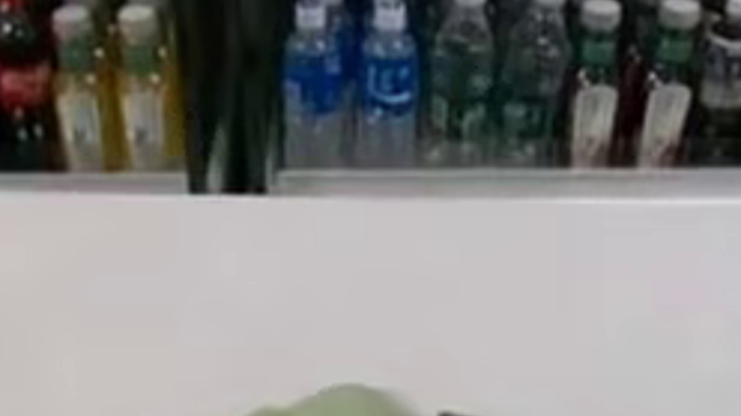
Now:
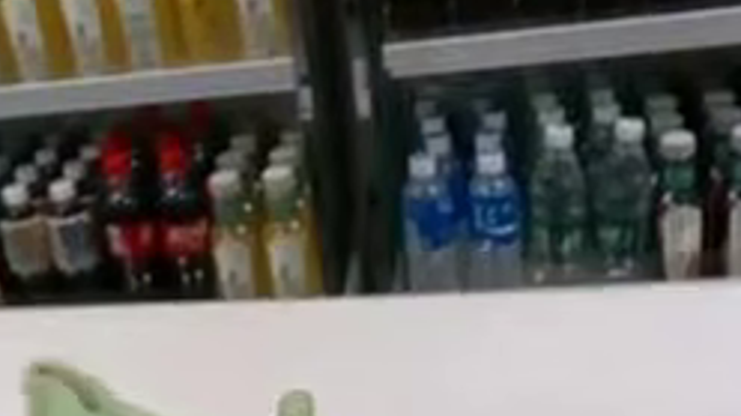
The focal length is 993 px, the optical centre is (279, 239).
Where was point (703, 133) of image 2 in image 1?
[628, 2]
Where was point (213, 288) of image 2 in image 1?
[55, 151]
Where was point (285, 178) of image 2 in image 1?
[146, 19]
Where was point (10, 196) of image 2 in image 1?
out of view
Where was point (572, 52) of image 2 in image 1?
out of view
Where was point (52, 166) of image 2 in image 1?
out of view
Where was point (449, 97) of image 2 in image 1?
out of view
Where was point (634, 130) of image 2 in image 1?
out of view
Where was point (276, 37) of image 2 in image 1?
out of view
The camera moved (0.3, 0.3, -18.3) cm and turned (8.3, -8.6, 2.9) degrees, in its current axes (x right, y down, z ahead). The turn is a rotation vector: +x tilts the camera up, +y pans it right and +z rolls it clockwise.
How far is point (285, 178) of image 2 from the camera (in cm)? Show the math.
Same point in image 1: (146, 19)
Lens distortion: small
Without the rotation = (146, 19) rotated by (-8.3, 8.6, -2.9) degrees = (290, 171)
Disparity in y = 171 − 178 = -7 px, too small to triangulate
Depth ≈ 126.8 cm
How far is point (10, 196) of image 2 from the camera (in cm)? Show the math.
Same point in image 1: out of view, so can't triangulate
Depth ≈ 133.2 cm
